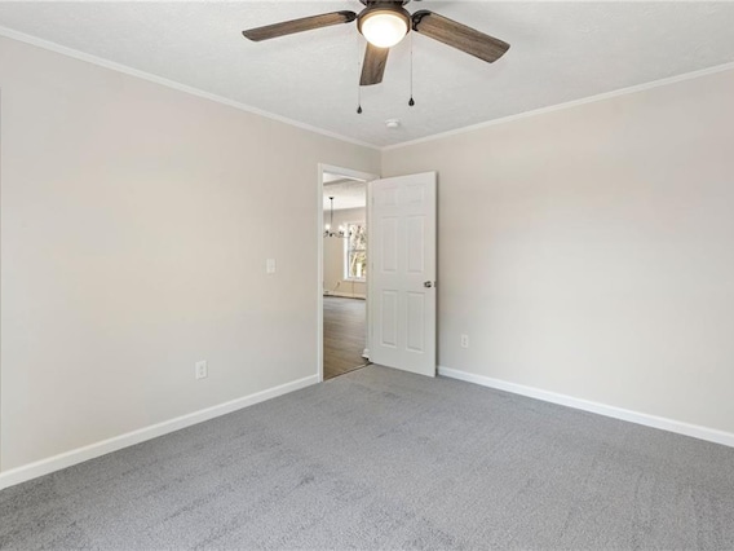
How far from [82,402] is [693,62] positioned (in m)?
4.36

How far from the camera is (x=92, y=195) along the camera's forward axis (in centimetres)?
248

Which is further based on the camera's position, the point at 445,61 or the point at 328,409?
the point at 328,409

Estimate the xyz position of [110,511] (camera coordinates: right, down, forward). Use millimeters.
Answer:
(-1271, 1168, 1986)

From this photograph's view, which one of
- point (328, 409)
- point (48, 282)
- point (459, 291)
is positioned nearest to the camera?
point (48, 282)

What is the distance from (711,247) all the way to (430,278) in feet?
7.07

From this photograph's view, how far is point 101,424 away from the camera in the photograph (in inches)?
100

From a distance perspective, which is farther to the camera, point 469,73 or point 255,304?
point 255,304

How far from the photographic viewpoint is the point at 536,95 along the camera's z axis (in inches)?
121

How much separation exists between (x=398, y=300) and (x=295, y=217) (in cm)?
144

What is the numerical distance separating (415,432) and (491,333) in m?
1.38

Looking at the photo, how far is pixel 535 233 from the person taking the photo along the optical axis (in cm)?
351

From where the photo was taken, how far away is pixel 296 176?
3691 millimetres

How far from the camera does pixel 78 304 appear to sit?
2433 millimetres

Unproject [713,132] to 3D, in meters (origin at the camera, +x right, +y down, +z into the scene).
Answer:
(2.30, -0.95, 2.69)

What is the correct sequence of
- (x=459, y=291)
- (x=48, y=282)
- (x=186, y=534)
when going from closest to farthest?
1. (x=186, y=534)
2. (x=48, y=282)
3. (x=459, y=291)

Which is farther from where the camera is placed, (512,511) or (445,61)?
(445,61)

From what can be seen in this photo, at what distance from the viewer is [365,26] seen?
5.42 feet

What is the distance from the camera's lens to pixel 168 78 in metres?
2.75

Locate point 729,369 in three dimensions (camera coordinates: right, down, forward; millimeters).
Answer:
(2394, 619, 2679)

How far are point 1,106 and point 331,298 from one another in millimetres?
9220

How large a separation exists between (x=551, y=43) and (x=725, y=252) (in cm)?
179

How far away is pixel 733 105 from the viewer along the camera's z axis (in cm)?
262
